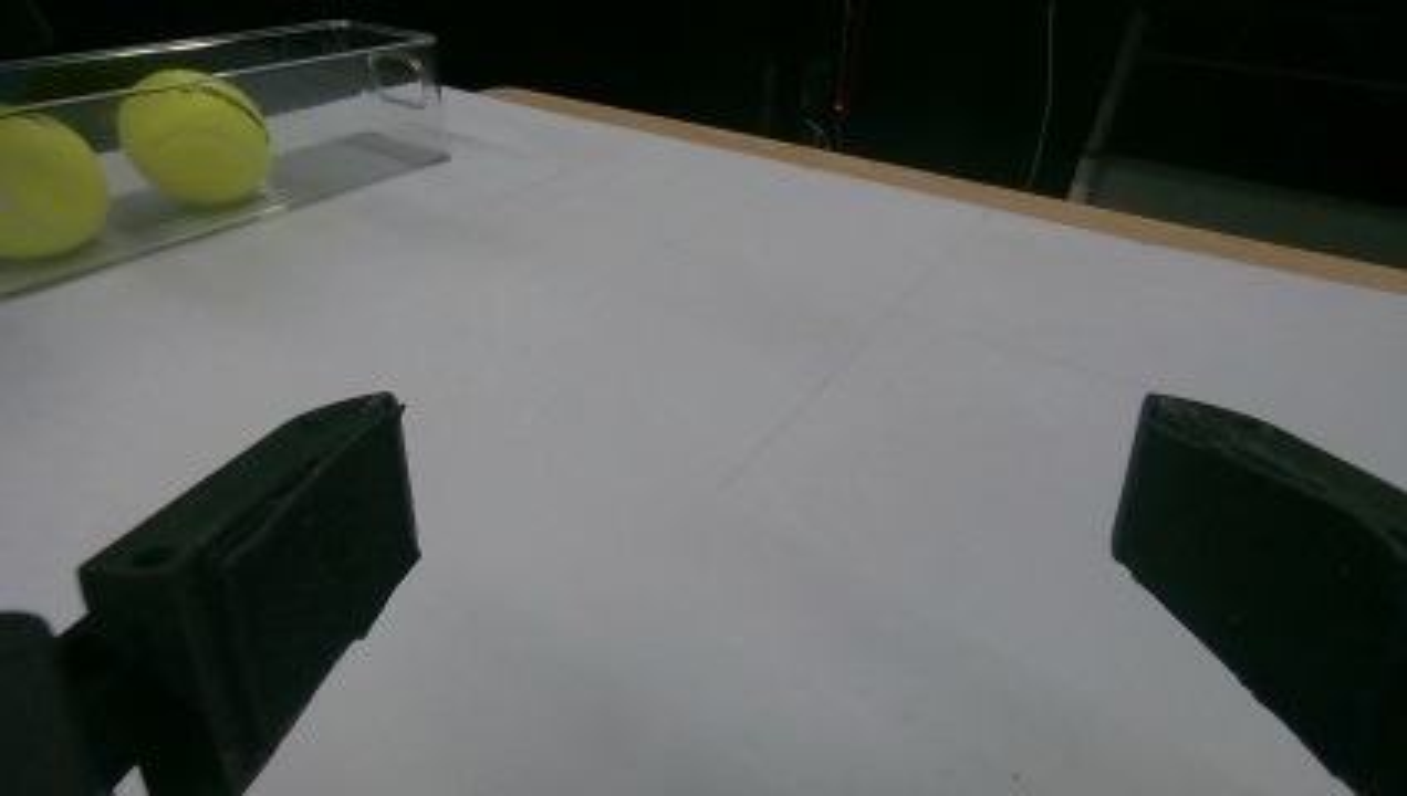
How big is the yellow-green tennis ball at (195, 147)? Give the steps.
Physical size: about 6.0 cm
Endpoints: (195, 71), (195, 200)
Size in the image = 200 - 71 = 129 px
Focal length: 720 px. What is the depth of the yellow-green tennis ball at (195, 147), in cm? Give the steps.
Depth = focal length * physical size / size in the image = 720 * 6.0 / 129 = 33.5 cm
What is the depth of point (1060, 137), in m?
1.452
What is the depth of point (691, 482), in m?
0.221
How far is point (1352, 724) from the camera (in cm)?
6.5
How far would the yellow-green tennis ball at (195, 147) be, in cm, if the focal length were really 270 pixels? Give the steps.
Depth = focal length * physical size / size in the image = 270 * 6.0 / 129 = 12.6 cm
